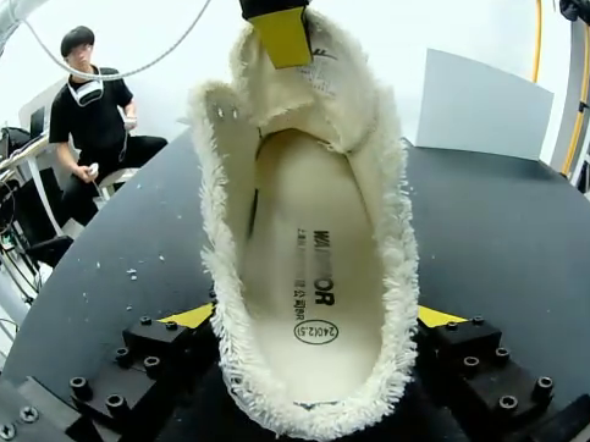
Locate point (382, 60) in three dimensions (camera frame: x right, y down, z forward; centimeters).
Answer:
(15.6, -29.6, 38.8)

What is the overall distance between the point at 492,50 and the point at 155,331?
6.562ft

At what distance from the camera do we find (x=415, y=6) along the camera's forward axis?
976 millimetres

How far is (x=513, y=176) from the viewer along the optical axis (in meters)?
0.253

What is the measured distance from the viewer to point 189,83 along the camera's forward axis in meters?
1.372

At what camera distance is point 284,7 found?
84 mm

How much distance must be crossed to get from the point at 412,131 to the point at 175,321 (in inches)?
14.01

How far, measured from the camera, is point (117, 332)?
0.365ft

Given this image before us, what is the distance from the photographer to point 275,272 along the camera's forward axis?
11.8cm

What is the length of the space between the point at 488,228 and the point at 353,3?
1.495 meters

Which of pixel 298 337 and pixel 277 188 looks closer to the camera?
pixel 298 337

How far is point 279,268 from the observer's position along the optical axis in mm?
119

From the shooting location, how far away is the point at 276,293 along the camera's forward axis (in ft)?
0.359

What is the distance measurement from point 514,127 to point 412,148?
20.2 cm

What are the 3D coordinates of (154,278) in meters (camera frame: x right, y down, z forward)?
(-0.091, 0.037, 0.145)

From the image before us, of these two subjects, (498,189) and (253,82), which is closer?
(253,82)
